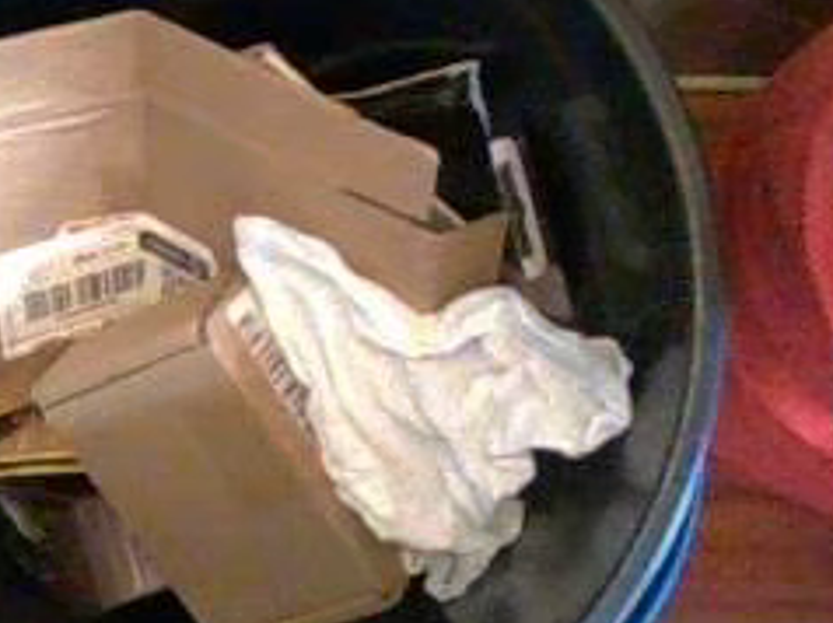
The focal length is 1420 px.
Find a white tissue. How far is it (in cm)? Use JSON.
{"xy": [439, 407], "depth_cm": 47.2}
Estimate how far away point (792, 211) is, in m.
0.387
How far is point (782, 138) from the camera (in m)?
0.397
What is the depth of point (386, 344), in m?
0.474
